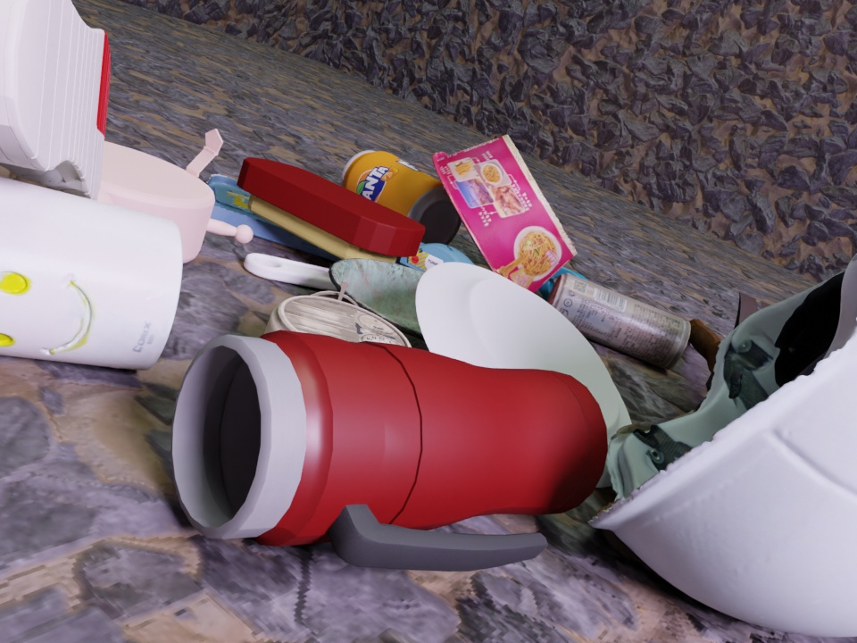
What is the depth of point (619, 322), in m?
0.79
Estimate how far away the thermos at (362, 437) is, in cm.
36.6
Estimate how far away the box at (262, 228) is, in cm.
78.4
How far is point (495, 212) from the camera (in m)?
0.78
